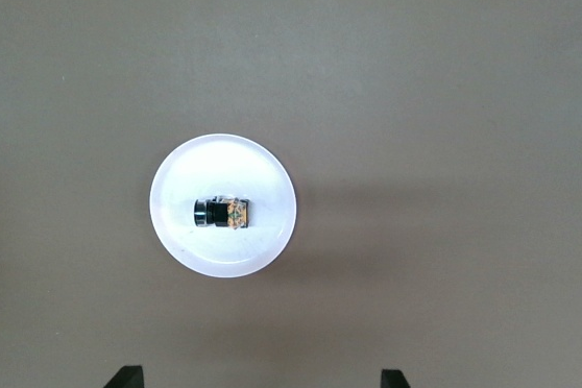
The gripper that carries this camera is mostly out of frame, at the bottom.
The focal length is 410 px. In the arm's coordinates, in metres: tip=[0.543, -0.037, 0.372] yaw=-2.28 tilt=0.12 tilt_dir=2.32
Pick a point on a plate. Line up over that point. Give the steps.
Plate: pixel (263, 251)
Going straight down, the gripper lands at: (284, 212)
Error right in the image: about -0.030 m
Error up in the image: about -0.053 m
Image right, in the arm's axes = (cos(yaw), sin(yaw)) = (cos(-2.28), sin(-2.28)) = (-0.651, -0.759)
Image up, in the arm's axes = (-sin(yaw), cos(yaw)) = (0.759, -0.651)
Move = error right * image right + error up * image up = -0.030 * (-0.651, -0.759) + (-0.053) * (0.759, -0.651) = (-0.021, 0.057) m
Goal = tip + move = (0.543, -0.037) + (-0.021, 0.057) = (0.522, 0.020) m
Distance to move = sqrt((-0.021)^2 + 0.057^2) = 0.061 m
Lined up already (within 0.02 m)? 0.061 >= 0.02, so no
